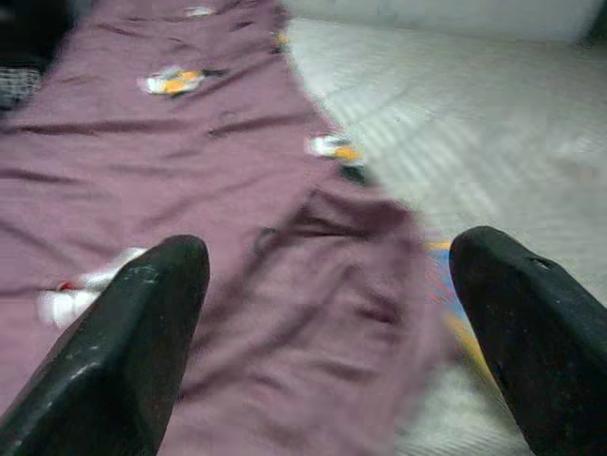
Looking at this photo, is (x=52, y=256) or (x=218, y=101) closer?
(x=52, y=256)

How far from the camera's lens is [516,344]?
0.07 meters

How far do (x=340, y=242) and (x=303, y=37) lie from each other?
89.8cm

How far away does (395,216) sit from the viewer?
11.18 inches

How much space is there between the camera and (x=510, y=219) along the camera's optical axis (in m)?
0.46

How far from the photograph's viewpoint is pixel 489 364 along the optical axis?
0.08 meters

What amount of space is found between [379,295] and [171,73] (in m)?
0.54

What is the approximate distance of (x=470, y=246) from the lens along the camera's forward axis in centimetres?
9.1

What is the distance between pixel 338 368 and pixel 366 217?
4.50 inches

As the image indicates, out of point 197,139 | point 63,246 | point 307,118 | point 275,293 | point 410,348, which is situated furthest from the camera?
point 307,118

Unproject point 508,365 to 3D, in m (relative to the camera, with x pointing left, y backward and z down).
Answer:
(-0.040, -0.076, 0.027)

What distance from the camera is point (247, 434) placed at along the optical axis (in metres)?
0.20

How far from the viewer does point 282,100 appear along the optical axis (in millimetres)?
590

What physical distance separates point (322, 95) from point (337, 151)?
0.820ft

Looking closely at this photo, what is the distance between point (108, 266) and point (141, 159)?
0.17 m

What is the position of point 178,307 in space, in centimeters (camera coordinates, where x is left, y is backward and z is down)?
(2.7, -8.1, 1.7)

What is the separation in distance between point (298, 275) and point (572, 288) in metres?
0.21

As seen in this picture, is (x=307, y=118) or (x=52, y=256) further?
(x=307, y=118)

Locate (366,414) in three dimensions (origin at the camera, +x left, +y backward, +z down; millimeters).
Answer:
(-32, -202, 99)

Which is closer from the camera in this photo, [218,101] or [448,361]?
[448,361]

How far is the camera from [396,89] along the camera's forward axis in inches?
31.05

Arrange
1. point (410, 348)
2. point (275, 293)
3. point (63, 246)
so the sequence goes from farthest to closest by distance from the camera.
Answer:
point (63, 246), point (275, 293), point (410, 348)

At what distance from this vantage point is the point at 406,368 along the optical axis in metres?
0.21
